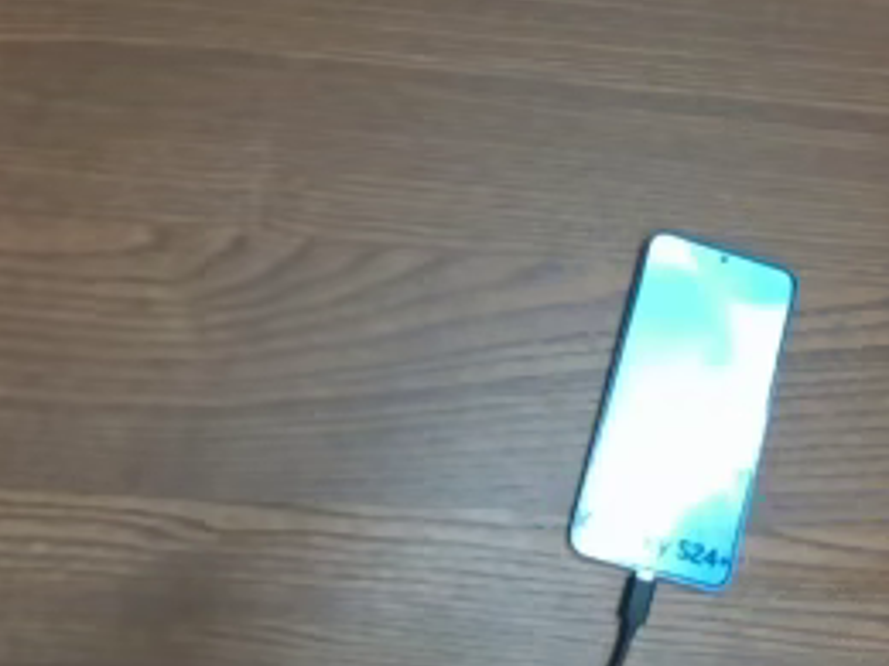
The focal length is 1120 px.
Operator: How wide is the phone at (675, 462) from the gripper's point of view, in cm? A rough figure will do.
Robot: 7 centimeters
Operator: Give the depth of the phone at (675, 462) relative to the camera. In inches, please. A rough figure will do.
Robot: 20 inches
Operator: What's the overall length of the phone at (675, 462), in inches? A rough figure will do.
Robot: 6 inches
